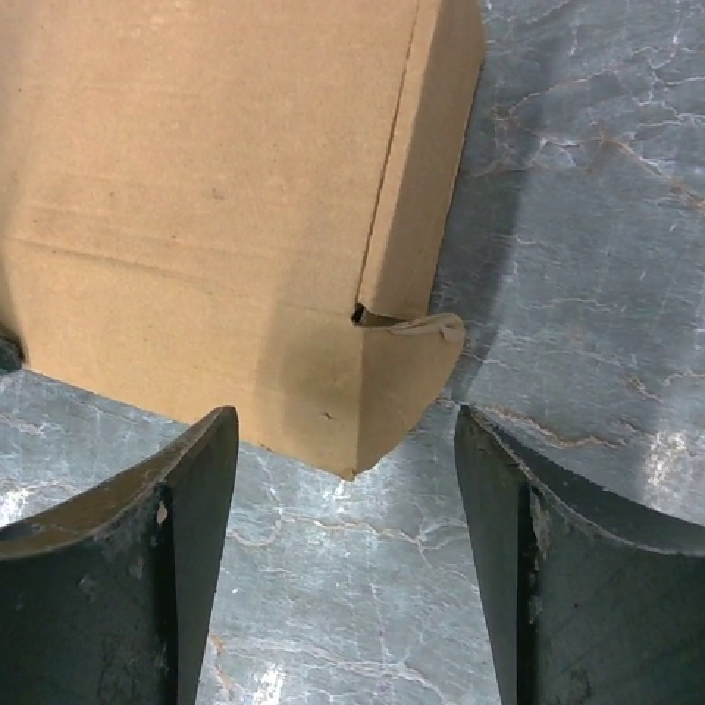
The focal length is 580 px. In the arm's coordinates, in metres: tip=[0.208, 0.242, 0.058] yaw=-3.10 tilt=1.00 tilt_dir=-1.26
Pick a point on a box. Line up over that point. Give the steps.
Box: at (194, 194)
Where the gripper would land: (348, 423)
Error right in the image ≈ -0.042 m
Error up in the image ≈ 0.065 m
Image right, in the arm's axes = (cos(yaw), sin(yaw)) = (cos(-3.10), sin(-3.10)) = (-0.999, -0.042)
Image up, in the arm's axes = (-sin(yaw), cos(yaw)) = (0.042, -0.999)
Move = error right × image right + error up × image up = -0.042 × (-0.999, -0.042) + 0.065 × (0.042, -0.999) = (0.045, -0.063) m
Goal = tip + move = (0.208, 0.242) + (0.045, -0.063) = (0.253, 0.179) m
Length of the move = √(0.045² + (-0.063)²) = 0.077 m
Already lined up (within 0.02 m)? 0.077 ≥ 0.02, so no
